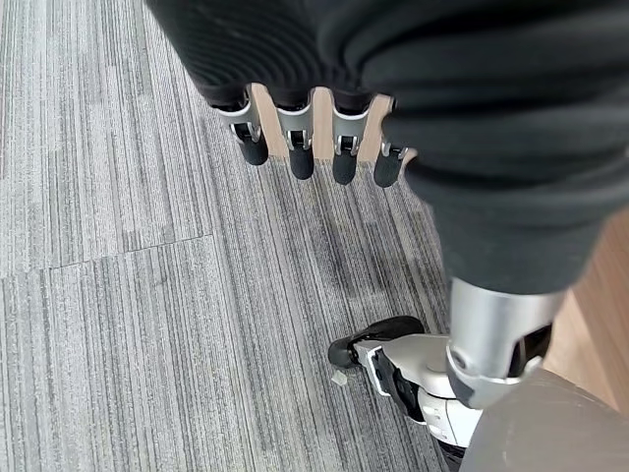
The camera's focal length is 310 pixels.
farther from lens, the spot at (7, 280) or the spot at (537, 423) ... The spot at (7, 280)
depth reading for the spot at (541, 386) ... 0.195 meters
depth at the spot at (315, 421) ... 0.533 meters
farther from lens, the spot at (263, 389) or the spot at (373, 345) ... The spot at (263, 389)
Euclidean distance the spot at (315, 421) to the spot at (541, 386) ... 0.421 meters
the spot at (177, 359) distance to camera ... 0.545 meters
